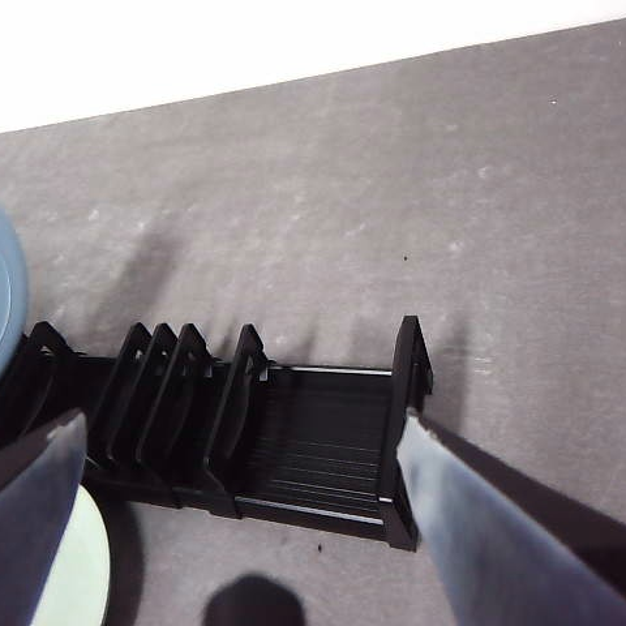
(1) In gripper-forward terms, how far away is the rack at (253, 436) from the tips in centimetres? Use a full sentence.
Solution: Moving straight along its axis, the tool tip reaches the level of the rack at (253, 436) after 24.9 centimetres.
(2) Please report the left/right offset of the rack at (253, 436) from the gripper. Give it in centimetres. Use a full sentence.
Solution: The arm's lateral step to align the jaws with the rack at (253, 436) is 0.7 centimetres right.
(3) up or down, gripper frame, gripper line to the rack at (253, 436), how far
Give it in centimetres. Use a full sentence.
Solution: Aligning the fingers with the rack at (253, 436), as seen in the wrist camera, takes a vertical move of 16.6 centimetres down.
